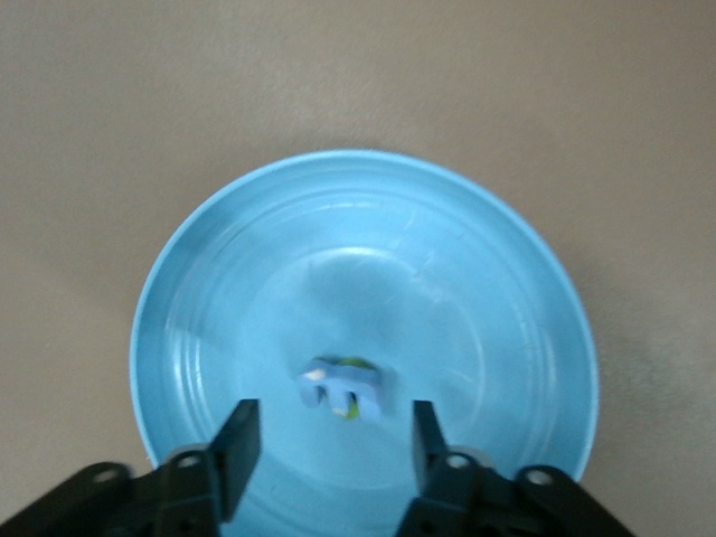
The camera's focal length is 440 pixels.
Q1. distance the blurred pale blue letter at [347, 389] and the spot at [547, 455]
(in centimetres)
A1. about 8.9 centimetres

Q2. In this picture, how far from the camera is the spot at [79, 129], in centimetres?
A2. about 20.9 centimetres

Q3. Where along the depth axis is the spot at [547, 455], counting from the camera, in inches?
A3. about 7.1 inches

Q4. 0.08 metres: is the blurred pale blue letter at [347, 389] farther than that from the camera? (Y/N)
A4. Y

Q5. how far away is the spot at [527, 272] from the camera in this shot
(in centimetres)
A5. about 17.3 centimetres

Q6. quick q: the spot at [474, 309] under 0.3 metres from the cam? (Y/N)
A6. Y

